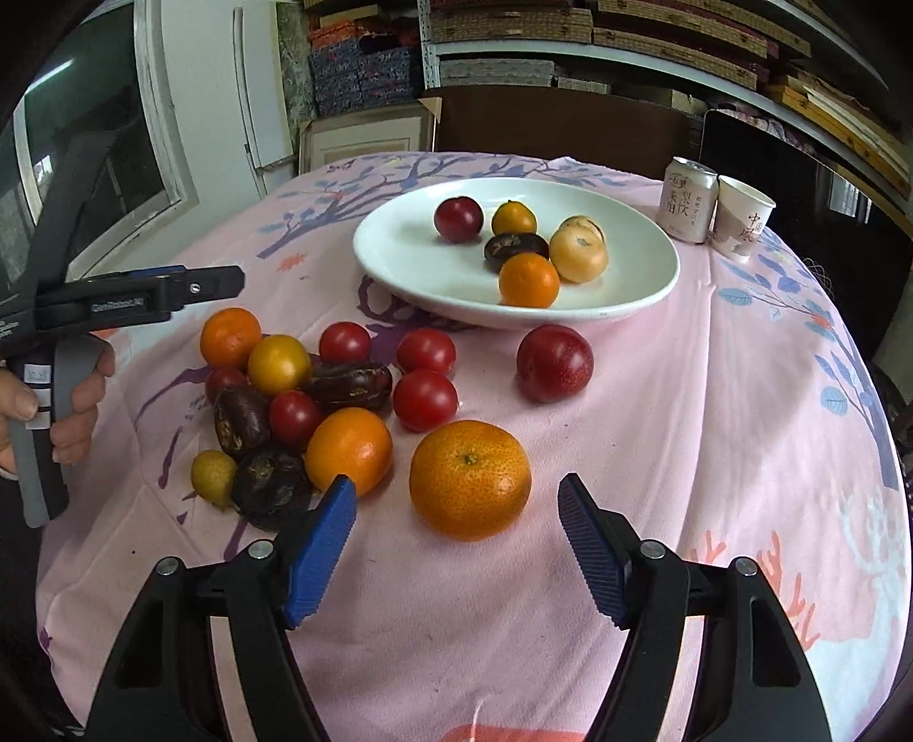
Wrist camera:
[INFO] the big orange seen at (471, 479) or the white plate seen at (411, 250) farther away: The white plate.
[INFO] the worktop seen at (714, 411) to the white plate seen at (411, 250) dist: 9.9 in.
[INFO] the worktop seen at (714, 411) z-depth: 6.4 in.
[INFO] estimated width of the big orange seen at (471, 479): 1.7 in.
